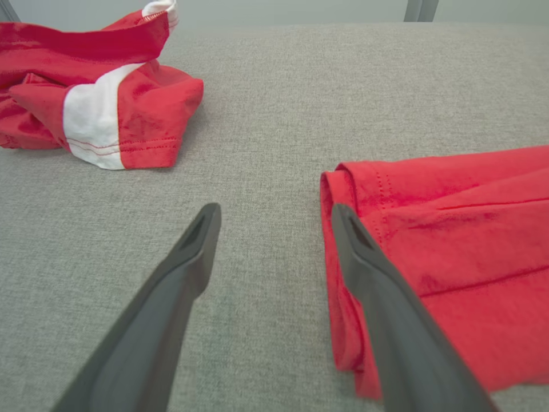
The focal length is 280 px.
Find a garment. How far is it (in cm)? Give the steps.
Position in the image: (500, 226)
Opposite edges: (475, 154), (494, 390)
Apparent span = √((494 − 475)² + (390 − 154)²) = 237 px
Physical span ≈ 10.8 cm
Distance = focal length × physical span / apparent span = 280 × 10.8 / 237 = 12.8 cm
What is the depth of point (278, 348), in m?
0.120
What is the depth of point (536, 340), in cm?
10.6
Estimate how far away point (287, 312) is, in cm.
12.7
